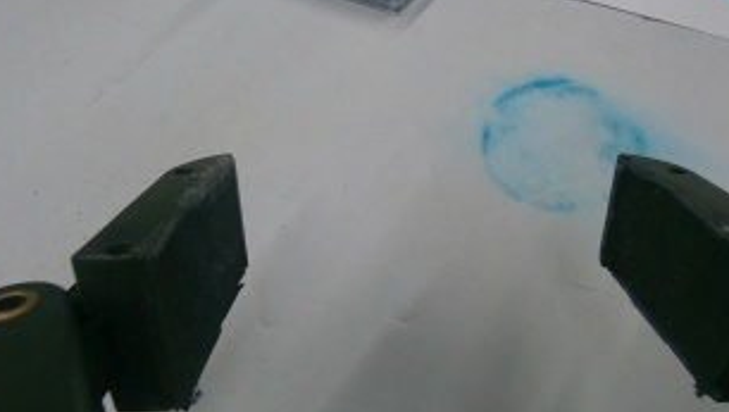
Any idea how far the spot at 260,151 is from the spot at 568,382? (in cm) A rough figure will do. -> 11 cm
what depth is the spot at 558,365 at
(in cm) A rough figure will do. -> 11 cm
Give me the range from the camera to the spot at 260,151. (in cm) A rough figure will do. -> 17 cm
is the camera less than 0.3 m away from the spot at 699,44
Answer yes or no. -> yes
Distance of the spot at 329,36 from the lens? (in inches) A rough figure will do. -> 8 in
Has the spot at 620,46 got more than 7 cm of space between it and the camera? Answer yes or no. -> yes
